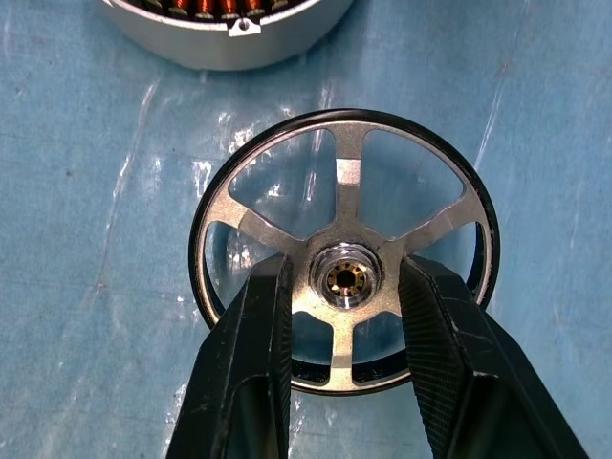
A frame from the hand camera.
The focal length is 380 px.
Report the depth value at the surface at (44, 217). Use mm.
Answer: 117 millimetres.
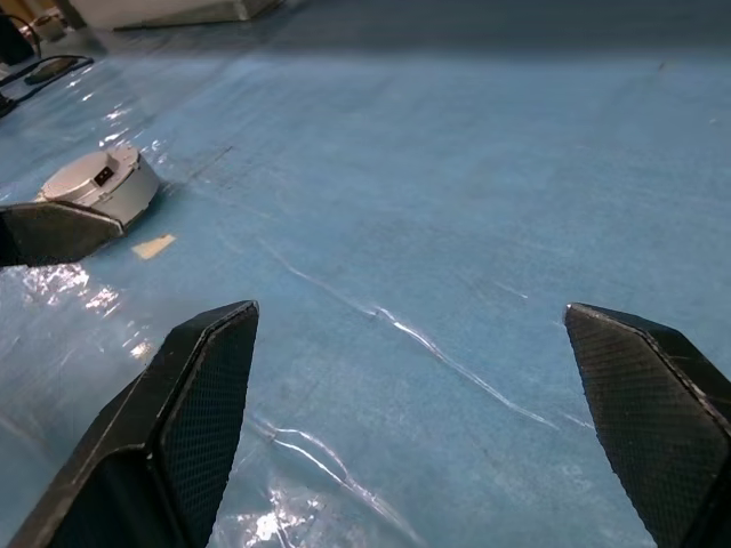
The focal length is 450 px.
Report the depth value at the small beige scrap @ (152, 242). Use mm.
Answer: 326 millimetres.
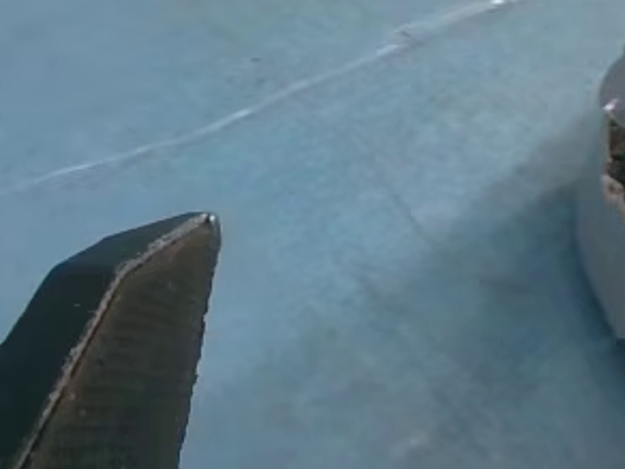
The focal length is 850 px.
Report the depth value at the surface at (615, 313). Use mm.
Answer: 163 millimetres.
